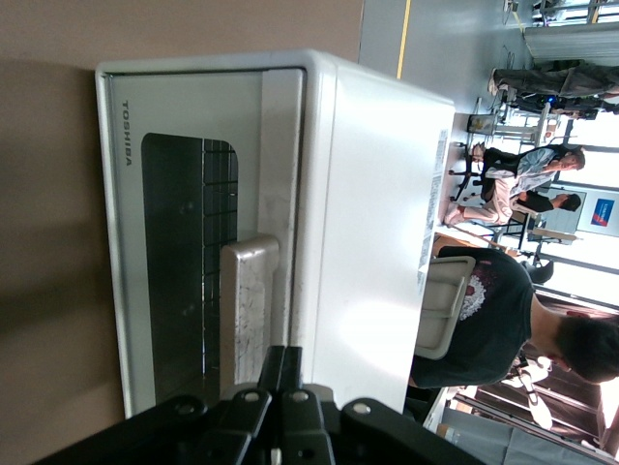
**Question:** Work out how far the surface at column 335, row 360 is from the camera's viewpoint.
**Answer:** 8.7in

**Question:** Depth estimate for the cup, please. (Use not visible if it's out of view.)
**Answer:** not visible

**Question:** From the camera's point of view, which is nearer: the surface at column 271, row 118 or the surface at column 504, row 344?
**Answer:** the surface at column 271, row 118

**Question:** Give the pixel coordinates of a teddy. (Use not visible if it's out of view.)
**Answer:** not visible

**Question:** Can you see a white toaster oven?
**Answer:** yes

